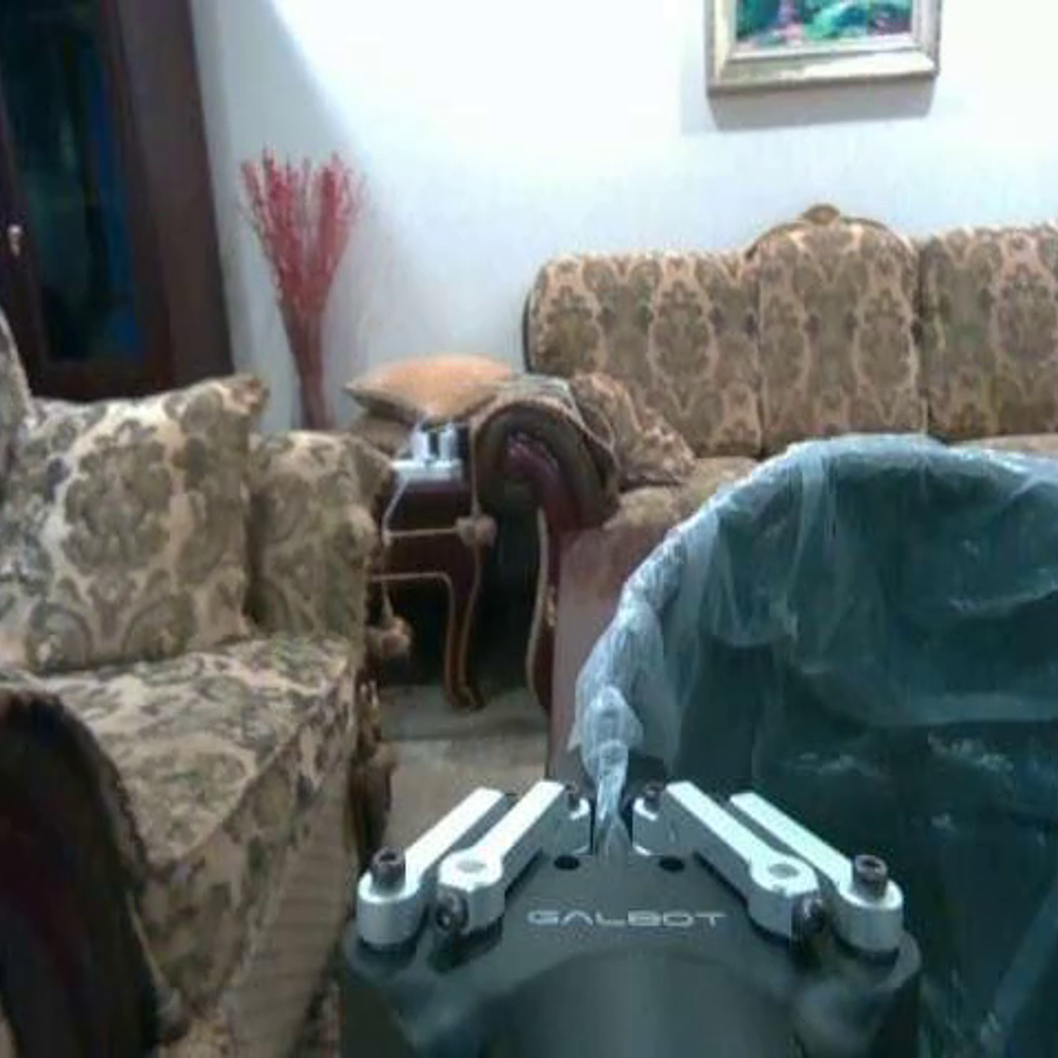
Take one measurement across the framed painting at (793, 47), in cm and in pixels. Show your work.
Physical span ≈ 79.6 cm
Endpoints: (708, 47), (937, 47)
Span in pixels = 937 − 708 = 229 px
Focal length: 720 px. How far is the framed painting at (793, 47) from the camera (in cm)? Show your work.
Depth = focal length × physical span ÷ span in pixels = 720 × 79.6 ÷ 229 = 250.3 cm
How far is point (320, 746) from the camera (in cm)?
103.6
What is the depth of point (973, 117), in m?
2.527
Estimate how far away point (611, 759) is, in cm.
19.4
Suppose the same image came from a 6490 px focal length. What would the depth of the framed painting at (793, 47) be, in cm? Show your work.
Depth = focal length × physical span ÷ span in pixels = 6490 × 79.6 ÷ 229 = 2255.9 cm
